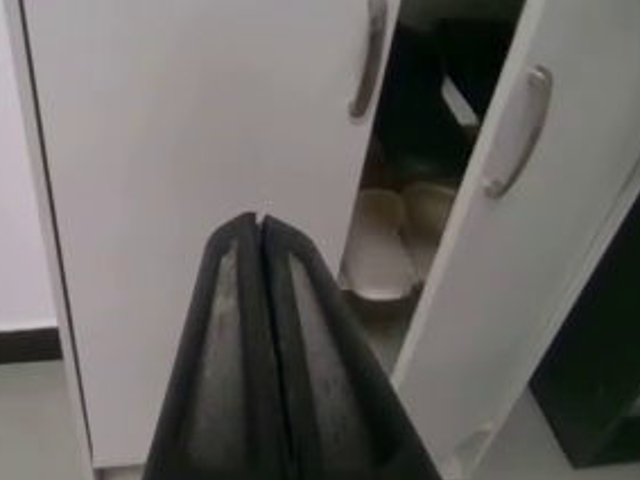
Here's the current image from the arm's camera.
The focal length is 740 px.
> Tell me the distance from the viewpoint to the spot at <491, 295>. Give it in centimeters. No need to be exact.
Around 70 cm.
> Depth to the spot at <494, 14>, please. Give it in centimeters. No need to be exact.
Around 87 cm.
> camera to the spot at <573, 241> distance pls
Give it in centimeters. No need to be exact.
Around 73 cm.
